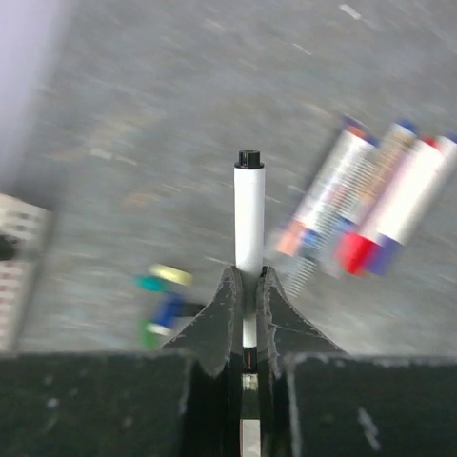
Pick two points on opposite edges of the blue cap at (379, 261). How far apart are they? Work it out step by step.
Physical size ≈ 3.1 cm
Edges: (371, 274), (393, 240)
Apparent size = √((393 − 371)² + (274 − 240)²) = 40 px
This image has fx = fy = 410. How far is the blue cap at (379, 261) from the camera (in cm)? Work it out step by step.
Depth = focal length × physical size / apparent size = 410 × 3.1 / 40 = 31.8 cm
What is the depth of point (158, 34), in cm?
50.2
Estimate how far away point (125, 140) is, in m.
0.488
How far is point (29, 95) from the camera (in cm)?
60.4
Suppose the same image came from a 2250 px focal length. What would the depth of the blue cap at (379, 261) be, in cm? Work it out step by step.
Depth = focal length × physical size / apparent size = 2250 × 3.1 / 40 = 174.4 cm
